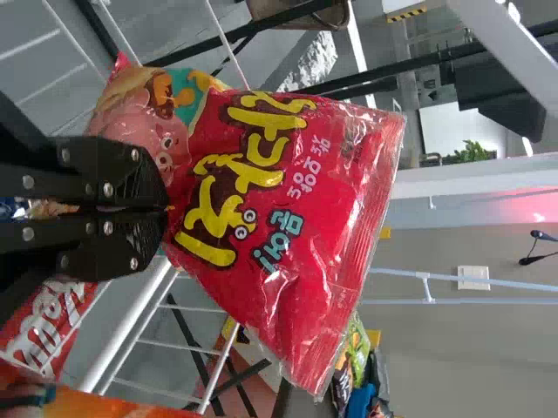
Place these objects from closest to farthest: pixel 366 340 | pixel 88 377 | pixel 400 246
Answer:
pixel 88 377 → pixel 366 340 → pixel 400 246

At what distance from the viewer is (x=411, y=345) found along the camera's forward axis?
135.5 cm

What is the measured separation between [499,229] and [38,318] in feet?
5.737

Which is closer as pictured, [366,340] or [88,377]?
[88,377]

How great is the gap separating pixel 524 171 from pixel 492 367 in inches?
52.74

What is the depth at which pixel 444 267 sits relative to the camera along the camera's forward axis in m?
1.541

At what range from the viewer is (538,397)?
4.127 ft

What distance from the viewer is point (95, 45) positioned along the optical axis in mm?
1320

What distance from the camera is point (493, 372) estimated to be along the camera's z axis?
49.08 inches

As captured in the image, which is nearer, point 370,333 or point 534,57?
point 534,57

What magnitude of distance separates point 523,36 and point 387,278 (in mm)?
1570

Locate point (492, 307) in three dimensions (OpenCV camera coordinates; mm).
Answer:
(802, 388, 1305)

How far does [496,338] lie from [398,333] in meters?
0.346

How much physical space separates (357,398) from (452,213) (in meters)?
1.053

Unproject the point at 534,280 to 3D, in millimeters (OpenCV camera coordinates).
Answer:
(971, 287, 1316)

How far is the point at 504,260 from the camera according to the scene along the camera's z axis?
1429 millimetres

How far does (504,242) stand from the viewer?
1489 millimetres

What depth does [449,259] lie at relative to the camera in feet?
5.109

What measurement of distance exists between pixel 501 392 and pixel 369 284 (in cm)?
64.6

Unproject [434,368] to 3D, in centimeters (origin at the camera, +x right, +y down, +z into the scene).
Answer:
(60.1, 64.4, 134.9)

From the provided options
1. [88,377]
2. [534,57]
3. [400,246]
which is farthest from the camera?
[400,246]

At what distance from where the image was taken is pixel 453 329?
1.320m

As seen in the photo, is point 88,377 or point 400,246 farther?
point 400,246
